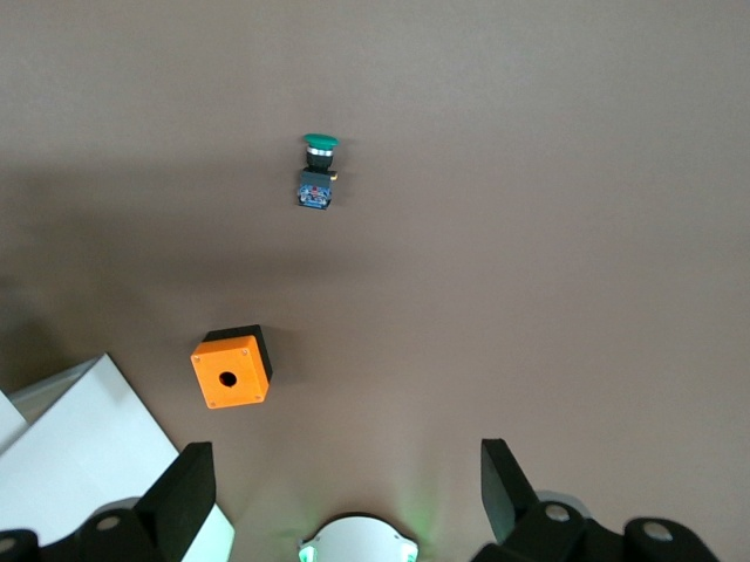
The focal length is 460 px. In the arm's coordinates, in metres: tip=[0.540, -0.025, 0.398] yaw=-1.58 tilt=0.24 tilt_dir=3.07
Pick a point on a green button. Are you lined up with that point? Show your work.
Green button: pixel (319, 141)
Where the gripper would land: (369, 216)
Gap right in the image: about -0.052 m
Gap up in the image: about 0.089 m
Image right, in the arm's axes = (cos(yaw), sin(yaw)) = (cos(-1.58), sin(-1.58)) = (-0.009, -1.000)
Image up, in the arm's axes = (-sin(yaw), cos(yaw)) = (1.000, -0.009)
Move = gap right * image right + gap up * image up = -0.052 * (-0.009, -1.000) + 0.089 * (1.000, -0.009) = (0.089, 0.051) m
New position = tip + move = (0.540, -0.025) + (0.089, 0.051) = (0.629, 0.026) m
Distance to move = sqrt(0.089^2 + 0.051^2) = 0.103 m
Lined up (within 0.02 m)? 0.103 >= 0.02, so no
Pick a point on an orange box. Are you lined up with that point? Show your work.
Orange box: pixel (230, 360)
Where the gripper would land: (369, 216)
Gap right in the image: about -0.168 m
Gap up in the image: about -0.159 m
Image right, in the arm's axes = (cos(yaw), sin(yaw)) = (cos(-1.58), sin(-1.58)) = (-0.009, -1.000)
Image up, in the arm's axes = (-sin(yaw), cos(yaw)) = (1.000, -0.009)
Move = gap right * image right + gap up * image up = -0.168 * (-0.009, -1.000) + (-0.159) * (1.000, -0.009) = (-0.157, 0.169) m
New position = tip + move = (0.540, -0.025) + (-0.157, 0.169) = (0.383, 0.144) m
Distance to move = sqrt((-0.157)^2 + 0.169^2) = 0.231 m
Lined up (within 0.02 m)? 0.231 >= 0.02, so no
